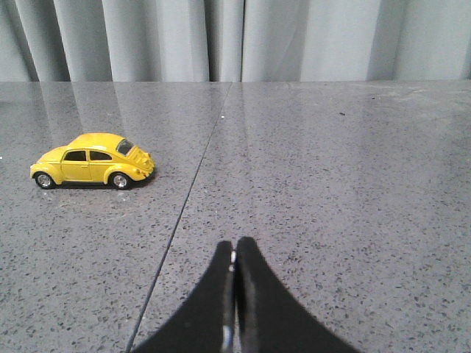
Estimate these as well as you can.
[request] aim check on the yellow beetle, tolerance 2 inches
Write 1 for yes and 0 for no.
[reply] 0
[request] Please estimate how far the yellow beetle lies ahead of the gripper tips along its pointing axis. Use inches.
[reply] 7.8 inches
